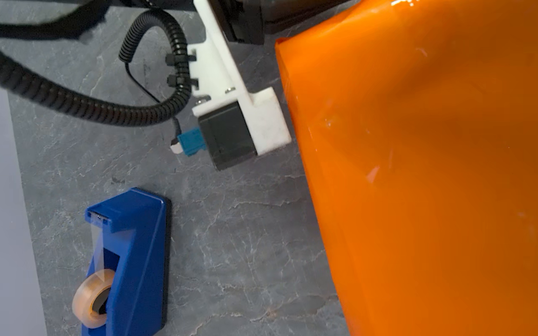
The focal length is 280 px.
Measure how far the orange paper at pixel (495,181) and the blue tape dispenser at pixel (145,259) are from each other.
About 30.5 cm.
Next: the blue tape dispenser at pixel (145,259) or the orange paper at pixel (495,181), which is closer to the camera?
The orange paper.
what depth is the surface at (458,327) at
About 11.5 cm.
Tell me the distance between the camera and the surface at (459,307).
About 11.5 cm.
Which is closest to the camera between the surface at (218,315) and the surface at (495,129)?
The surface at (495,129).
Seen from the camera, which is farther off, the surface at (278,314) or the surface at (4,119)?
The surface at (4,119).
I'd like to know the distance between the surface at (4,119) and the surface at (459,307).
About 67.3 cm.
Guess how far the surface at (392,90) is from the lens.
About 12.9 cm.
